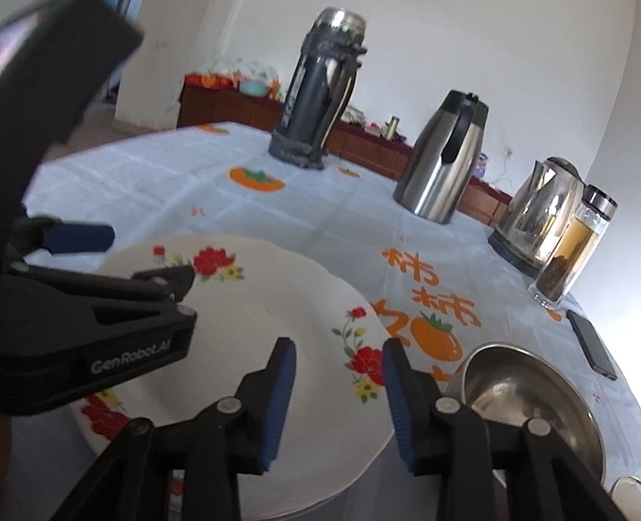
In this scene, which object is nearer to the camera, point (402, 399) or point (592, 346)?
point (402, 399)

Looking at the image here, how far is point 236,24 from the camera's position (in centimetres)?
231.1

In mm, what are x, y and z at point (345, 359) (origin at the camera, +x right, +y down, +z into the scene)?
(14, 55, 168)

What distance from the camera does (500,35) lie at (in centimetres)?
172.2

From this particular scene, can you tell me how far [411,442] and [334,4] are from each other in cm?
299.0

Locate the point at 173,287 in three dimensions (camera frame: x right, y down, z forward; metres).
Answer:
(-0.068, 0.012, 0.133)

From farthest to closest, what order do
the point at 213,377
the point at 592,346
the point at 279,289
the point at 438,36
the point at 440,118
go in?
the point at 438,36 > the point at 440,118 > the point at 592,346 > the point at 279,289 > the point at 213,377

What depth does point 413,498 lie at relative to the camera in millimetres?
128

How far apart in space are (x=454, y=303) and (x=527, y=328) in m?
0.123

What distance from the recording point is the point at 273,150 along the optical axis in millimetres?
592

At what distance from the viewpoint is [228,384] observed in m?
0.150

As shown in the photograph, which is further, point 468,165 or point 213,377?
point 468,165

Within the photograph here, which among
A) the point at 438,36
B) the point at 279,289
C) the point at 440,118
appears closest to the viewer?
the point at 279,289

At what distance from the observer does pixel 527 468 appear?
4.9 cm

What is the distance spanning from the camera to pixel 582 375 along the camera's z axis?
27.3 cm

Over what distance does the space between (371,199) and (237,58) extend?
2.741 meters

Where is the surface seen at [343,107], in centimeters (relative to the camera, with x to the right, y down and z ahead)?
(4.0, -28.3, 52.7)

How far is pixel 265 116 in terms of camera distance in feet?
7.268

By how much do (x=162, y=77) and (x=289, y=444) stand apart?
373.1cm

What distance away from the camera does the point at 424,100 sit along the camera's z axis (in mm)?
2187

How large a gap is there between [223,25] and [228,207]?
3070 mm

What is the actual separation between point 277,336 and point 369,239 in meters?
0.238

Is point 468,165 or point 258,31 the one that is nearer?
point 468,165
